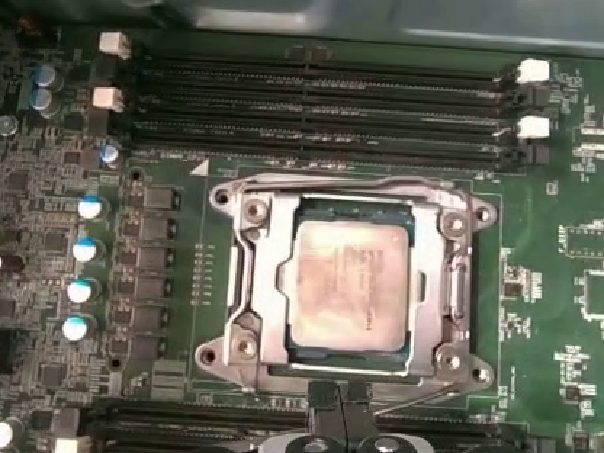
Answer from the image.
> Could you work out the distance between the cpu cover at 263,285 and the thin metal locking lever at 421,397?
6.6 centimetres
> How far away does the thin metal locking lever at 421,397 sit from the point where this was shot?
20.0 centimetres
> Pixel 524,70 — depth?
19.8 centimetres
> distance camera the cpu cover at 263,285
19.9 centimetres
